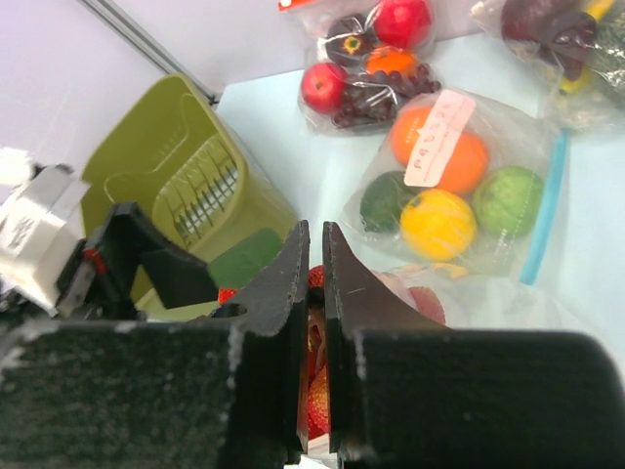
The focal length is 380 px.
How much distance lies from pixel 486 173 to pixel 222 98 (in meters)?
0.646

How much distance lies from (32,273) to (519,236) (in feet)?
1.206

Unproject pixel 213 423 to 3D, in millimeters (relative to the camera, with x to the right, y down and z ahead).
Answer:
(-11, 23, 37)

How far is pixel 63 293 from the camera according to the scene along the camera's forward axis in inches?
8.35

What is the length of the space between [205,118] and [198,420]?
724mm

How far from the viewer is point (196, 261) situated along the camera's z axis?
300 millimetres

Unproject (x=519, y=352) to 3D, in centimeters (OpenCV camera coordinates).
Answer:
(2.1, 1.6, 3.8)

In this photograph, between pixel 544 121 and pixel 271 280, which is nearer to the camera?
pixel 271 280

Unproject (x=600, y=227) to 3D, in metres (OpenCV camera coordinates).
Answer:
(0.294, 0.025, 0.385)

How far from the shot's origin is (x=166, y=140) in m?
0.723

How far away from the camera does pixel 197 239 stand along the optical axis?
666mm

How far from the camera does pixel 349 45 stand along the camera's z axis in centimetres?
54.3

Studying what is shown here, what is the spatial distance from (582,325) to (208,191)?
1.996ft

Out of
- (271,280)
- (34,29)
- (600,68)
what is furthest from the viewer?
(34,29)

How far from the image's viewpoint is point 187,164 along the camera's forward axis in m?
0.763

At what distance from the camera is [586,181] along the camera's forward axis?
0.410 m

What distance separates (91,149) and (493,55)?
0.668m

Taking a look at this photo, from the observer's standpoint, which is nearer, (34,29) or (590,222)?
(590,222)

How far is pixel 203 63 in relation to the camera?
75.9 centimetres

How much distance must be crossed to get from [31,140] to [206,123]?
0.281m

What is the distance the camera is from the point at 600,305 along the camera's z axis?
0.351 meters

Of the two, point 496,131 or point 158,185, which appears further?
point 158,185

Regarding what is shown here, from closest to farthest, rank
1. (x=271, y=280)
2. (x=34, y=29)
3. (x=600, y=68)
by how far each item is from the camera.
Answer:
(x=271, y=280) < (x=600, y=68) < (x=34, y=29)
